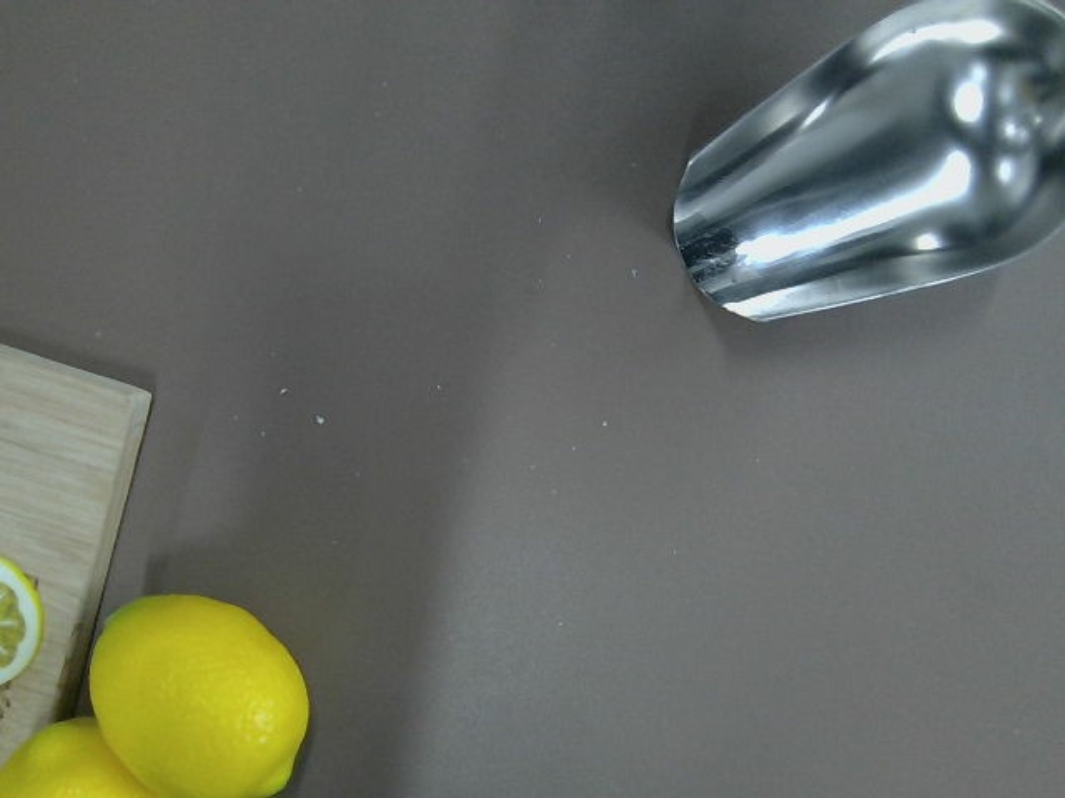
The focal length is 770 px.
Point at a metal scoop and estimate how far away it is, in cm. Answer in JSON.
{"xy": [901, 167], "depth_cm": 28.9}
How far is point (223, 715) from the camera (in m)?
0.273
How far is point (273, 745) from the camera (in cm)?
28.2
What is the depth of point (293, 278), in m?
0.319
